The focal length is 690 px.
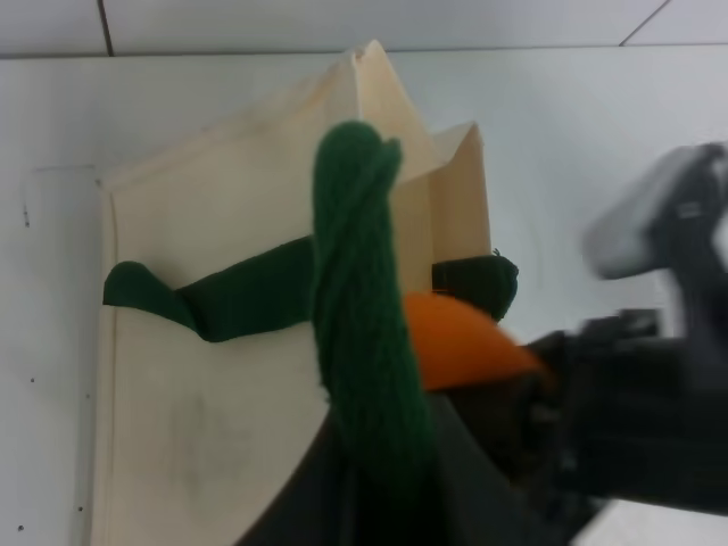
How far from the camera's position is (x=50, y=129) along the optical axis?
473 mm

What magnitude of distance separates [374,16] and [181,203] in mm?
186

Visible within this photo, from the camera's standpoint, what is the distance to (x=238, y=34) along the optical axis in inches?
19.09

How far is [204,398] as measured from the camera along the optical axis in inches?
17.54

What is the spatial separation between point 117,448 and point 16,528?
0.241 ft

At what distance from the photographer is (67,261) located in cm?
45.8

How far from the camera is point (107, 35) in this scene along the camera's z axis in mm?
470

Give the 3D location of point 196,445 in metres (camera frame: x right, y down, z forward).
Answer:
(-0.105, 0.111, 0.438)

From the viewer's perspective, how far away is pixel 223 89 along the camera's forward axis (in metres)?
0.503

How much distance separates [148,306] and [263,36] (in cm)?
20.6

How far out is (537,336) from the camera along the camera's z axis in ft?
1.641

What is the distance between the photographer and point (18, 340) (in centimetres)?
44.2

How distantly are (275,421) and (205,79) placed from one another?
0.248 m

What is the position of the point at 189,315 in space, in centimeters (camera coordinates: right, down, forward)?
(-10.8, 2.9, 43.2)

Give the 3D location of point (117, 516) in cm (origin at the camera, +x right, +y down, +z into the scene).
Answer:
(-14.9, 15.0, 42.4)

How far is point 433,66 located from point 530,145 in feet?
0.312

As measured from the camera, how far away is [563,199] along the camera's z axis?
0.527m

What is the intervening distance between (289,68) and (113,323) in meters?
0.223
